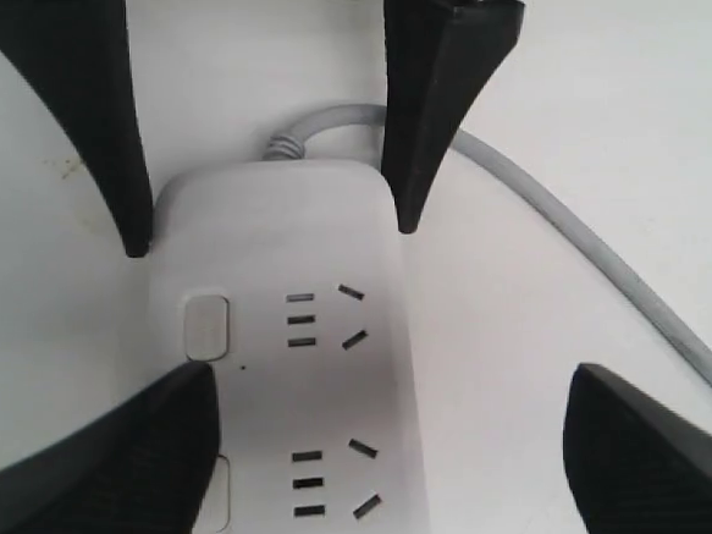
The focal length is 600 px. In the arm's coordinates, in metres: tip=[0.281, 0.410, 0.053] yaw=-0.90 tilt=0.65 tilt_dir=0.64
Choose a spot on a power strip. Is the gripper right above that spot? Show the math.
Power strip: at (277, 256)
Going straight down, the gripper lands at: (382, 442)
Gap right in the picture ≈ -0.030 m
Gap up in the picture ≈ 0.051 m
Picture right, in the arm's axes = (cos(yaw), sin(yaw)) = (cos(-0.90), sin(-0.90)) = (0.622, -0.783)
Picture up, in the arm's axes = (-sin(yaw), cos(yaw)) = (0.783, 0.622)
Move = gap right · picture right + gap up · picture up = -0.030 · (0.622, -0.783) + 0.051 · (0.783, 0.622) = (0.021, 0.055) m
Target = tip + move = (0.281, 0.410) + (0.021, 0.055) = (0.302, 0.465) m
Distance to move = √(0.021² + 0.055²) = 0.059 m
Lined up (within 0.02 m)? 0.059 ≥ 0.02, so no
